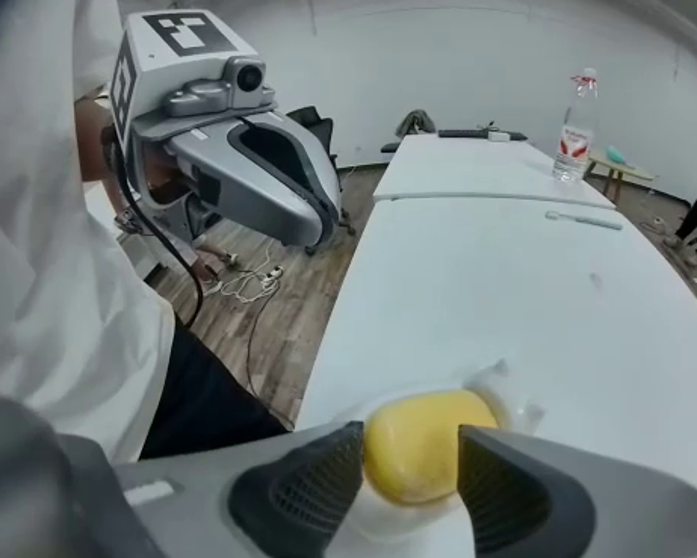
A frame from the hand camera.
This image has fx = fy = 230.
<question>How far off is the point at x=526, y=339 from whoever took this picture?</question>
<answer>approx. 0.170 metres</answer>
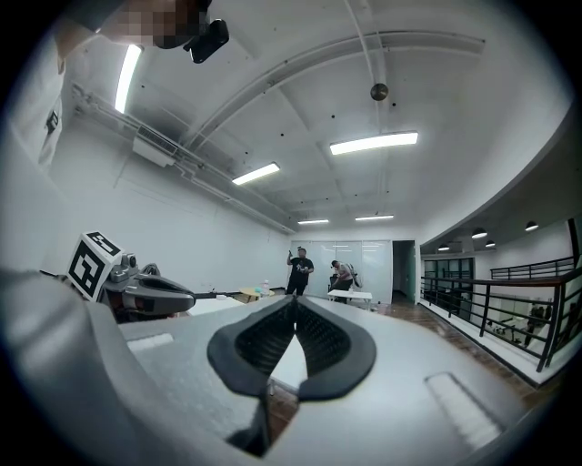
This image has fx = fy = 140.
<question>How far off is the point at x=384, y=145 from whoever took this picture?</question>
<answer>approx. 1.395 metres</answer>
